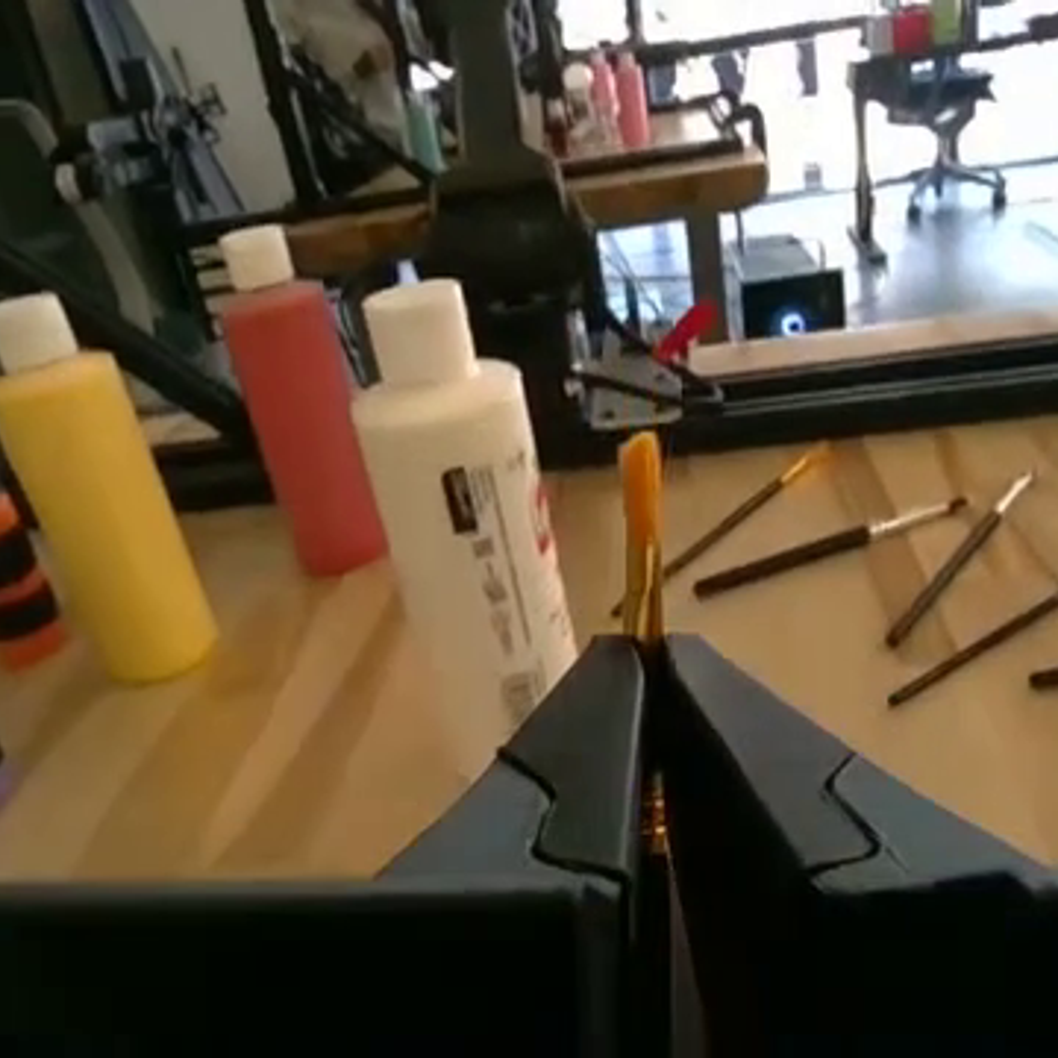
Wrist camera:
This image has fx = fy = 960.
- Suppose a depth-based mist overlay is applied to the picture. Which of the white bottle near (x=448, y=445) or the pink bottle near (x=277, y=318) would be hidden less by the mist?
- The white bottle
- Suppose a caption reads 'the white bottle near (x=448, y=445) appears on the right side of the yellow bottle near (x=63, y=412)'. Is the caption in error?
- No
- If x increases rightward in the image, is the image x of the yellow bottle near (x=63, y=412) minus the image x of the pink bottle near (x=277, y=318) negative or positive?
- Negative
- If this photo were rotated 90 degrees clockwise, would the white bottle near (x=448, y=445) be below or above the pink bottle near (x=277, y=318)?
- Below
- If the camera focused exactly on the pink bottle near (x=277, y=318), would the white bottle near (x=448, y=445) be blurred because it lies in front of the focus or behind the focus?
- In front of the focus
